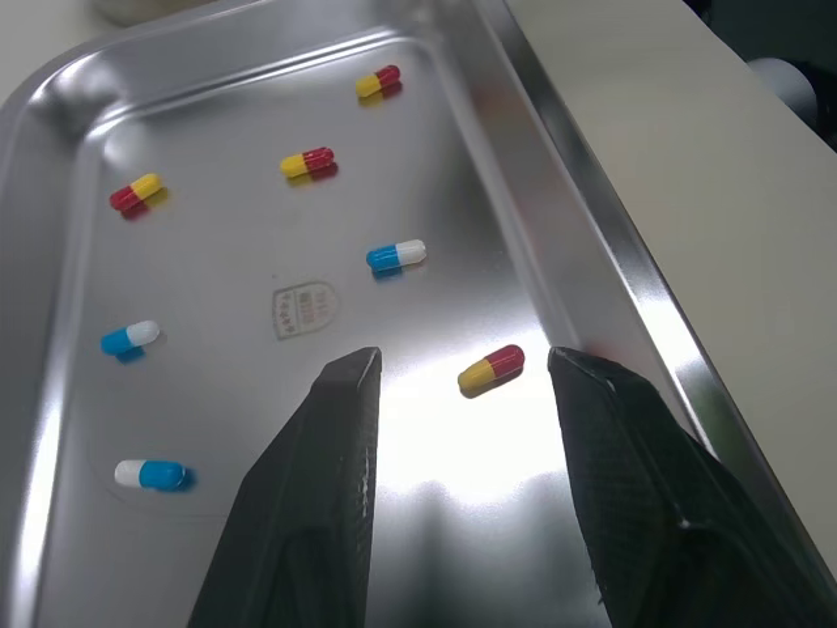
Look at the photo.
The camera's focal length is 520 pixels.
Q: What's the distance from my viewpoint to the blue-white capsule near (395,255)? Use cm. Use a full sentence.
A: Relative to the camera, the blue-white capsule near (395,255) sits at a depth of 16.8 centimetres.
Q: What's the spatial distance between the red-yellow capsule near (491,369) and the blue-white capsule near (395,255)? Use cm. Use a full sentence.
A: In the real scene, the red-yellow capsule near (491,369) and the blue-white capsule near (395,255) are separated by 5.0 centimetres, point to point.
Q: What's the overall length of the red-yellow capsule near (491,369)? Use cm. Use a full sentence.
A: The estimate for the length of the red-yellow capsule near (491,369) is 2.0 centimetres.
